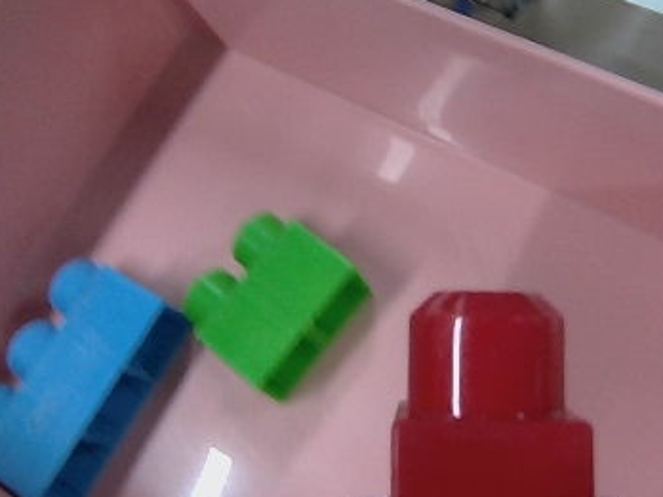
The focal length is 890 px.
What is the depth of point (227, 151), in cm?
43.3
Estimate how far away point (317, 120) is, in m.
0.43
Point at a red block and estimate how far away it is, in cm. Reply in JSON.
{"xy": [490, 459], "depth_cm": 14.4}
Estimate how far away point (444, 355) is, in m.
0.16
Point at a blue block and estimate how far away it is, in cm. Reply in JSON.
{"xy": [46, 435], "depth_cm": 36.5}
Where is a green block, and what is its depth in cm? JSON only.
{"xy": [271, 322], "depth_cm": 36.2}
